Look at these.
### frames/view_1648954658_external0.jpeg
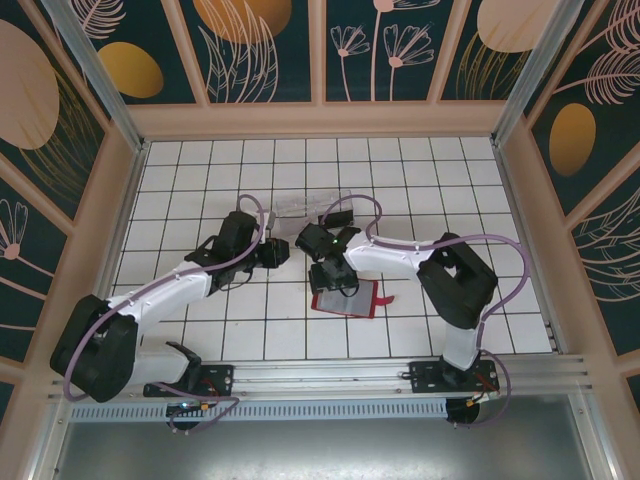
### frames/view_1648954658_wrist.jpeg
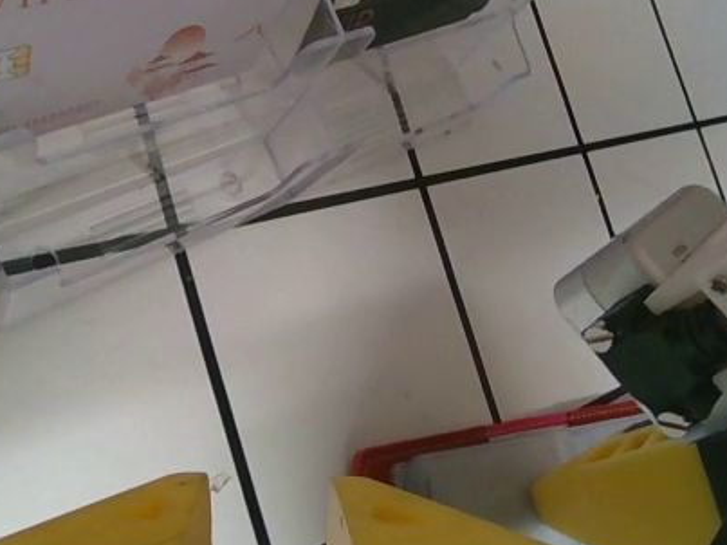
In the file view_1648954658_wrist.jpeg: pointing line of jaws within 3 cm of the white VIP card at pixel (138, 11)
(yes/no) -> no
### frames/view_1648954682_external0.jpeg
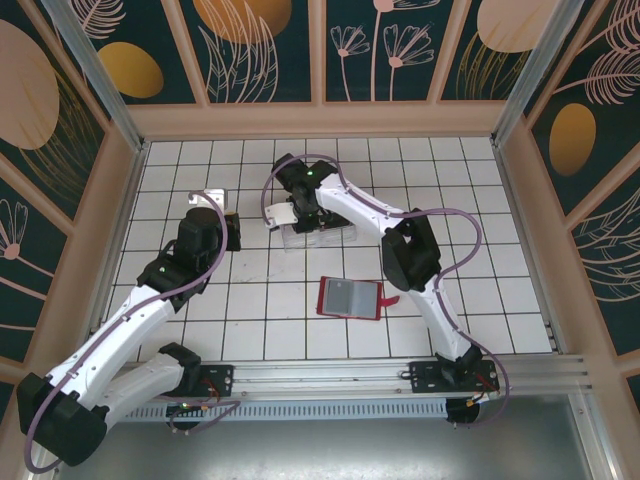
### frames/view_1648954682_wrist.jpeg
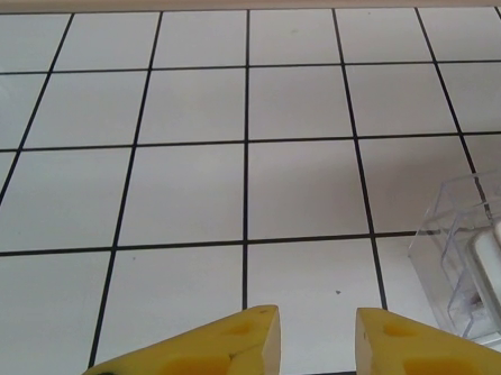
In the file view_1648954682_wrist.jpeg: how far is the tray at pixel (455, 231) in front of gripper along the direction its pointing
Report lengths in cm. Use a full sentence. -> Projected onto the approach axis, the distance from the fingertips to the tray at pixel (455, 231) comes to 22.7 cm.
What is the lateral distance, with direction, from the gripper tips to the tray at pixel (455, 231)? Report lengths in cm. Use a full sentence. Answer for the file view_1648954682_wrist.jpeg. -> Centering the tool tip on the tray at pixel (455, 231) calls for a sideways translation of 11.2 cm right.
